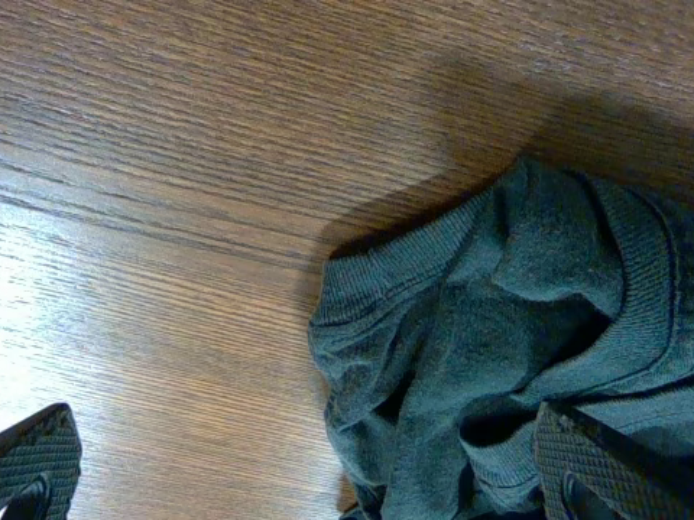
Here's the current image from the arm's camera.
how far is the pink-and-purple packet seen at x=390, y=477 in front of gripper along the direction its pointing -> I don't see the pink-and-purple packet anywhere in the frame.
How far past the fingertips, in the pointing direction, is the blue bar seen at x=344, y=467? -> This photo doesn't show any blue bar.
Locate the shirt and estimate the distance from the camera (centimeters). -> x=538, y=318, 15.4 cm
